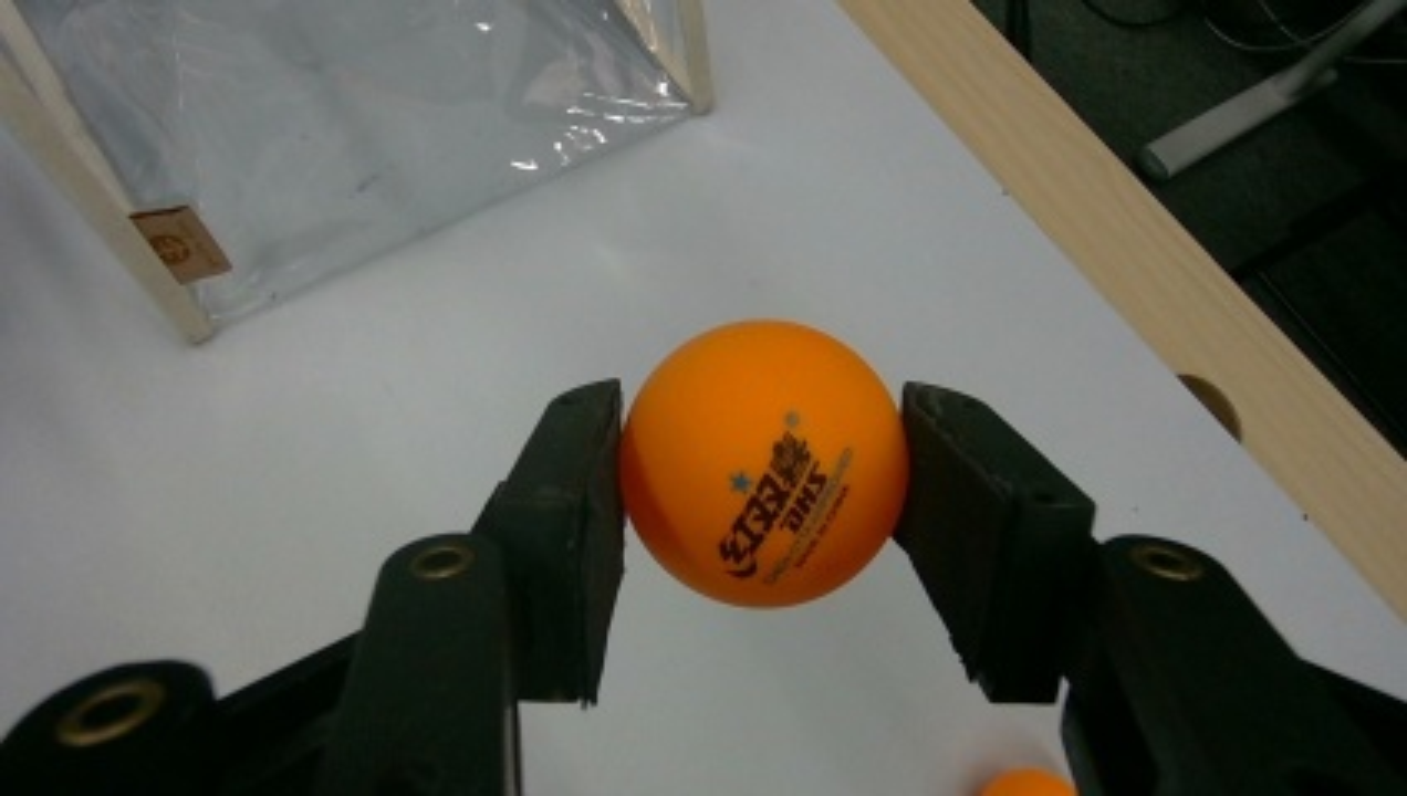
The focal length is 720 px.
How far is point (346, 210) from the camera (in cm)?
30.7
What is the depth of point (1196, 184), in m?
1.266
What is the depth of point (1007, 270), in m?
0.345
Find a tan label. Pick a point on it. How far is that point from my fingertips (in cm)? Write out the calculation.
Where the fingertips would meet: pixel (759, 439), depth ≈ 11.2 cm
Tan label: pixel (174, 230), depth ≈ 24.3 cm
Forward = object depth − fingertip depth = 24.3 − 11.2 = 13.1 cm
Right of the fingertips ≈ -18.8 cm
Down from the fingertips ≈ -6.3 cm
Total distance = √(forward² + right² + down²) = √(13.1² + (-18.8)² + (-6.3)²) = 23.8 cm
